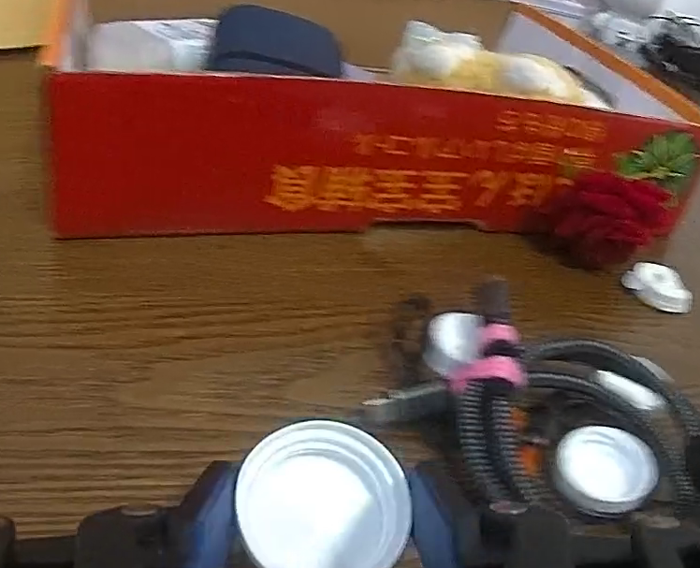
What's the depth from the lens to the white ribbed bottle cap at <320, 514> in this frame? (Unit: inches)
Roughly 5.3 in from the viewpoint.
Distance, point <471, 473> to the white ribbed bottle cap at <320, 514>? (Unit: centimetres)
Best guess: 7.0 cm.
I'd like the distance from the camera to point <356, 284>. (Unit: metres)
Depth: 0.272 m.
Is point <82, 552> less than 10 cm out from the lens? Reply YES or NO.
YES
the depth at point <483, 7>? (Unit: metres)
About 0.491 m from the camera.
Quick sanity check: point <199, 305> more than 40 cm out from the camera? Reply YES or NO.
NO
